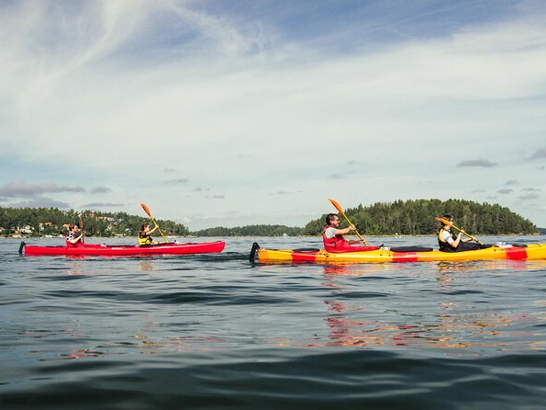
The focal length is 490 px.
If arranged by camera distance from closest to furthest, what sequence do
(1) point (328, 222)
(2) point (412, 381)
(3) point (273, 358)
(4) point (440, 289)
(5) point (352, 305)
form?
(2) point (412, 381)
(3) point (273, 358)
(5) point (352, 305)
(4) point (440, 289)
(1) point (328, 222)

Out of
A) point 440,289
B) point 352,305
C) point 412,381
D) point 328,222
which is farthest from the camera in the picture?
point 328,222

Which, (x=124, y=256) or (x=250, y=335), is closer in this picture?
(x=250, y=335)

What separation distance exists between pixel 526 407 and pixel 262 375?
2.05 metres

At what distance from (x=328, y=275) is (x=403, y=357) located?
9.64 meters

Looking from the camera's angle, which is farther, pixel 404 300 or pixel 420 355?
pixel 404 300

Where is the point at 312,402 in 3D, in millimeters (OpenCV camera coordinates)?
(287, 1436, 3570)

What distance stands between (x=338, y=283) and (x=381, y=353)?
288 inches

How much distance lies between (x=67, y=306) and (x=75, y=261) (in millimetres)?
14358

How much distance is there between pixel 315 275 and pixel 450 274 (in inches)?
151

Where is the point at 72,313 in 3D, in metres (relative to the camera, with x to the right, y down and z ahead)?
(-3.22, 1.74, 7.89)

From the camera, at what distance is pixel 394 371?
438 centimetres

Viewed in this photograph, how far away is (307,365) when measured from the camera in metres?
4.57

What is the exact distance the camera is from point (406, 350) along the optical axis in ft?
16.7

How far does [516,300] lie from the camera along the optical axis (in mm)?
8984

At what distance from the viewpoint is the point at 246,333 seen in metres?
6.19

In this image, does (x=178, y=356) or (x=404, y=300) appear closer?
(x=178, y=356)

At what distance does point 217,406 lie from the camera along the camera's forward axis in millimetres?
3497

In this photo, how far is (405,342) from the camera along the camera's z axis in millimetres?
5506

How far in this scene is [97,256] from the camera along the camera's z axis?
24.7m

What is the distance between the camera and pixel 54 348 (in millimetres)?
5249

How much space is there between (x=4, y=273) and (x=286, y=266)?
9.65 metres

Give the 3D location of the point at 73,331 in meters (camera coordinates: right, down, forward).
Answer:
(-2.55, 1.62, 6.28)
